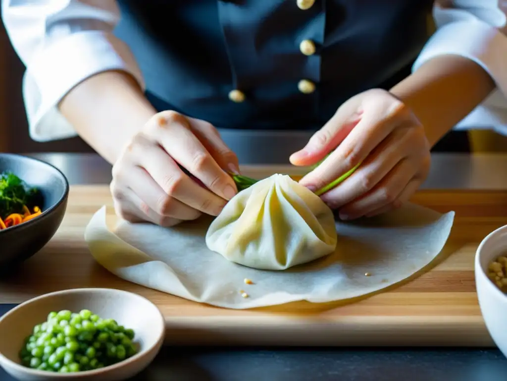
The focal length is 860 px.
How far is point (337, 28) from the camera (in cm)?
74.0
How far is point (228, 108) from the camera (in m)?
0.812
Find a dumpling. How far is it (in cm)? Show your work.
Position in the image: (274, 226)
Edge pixels: (207, 231), (333, 221)
Apparent size = sqrt((333 - 207)**2 + (231 - 221)**2) = 126 px
Physical size ~ 9.0 cm
Distance from the camera = focal length * physical size / apparent size = 860 * 9.0 / 126 = 61.4 cm
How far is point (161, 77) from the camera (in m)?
0.803
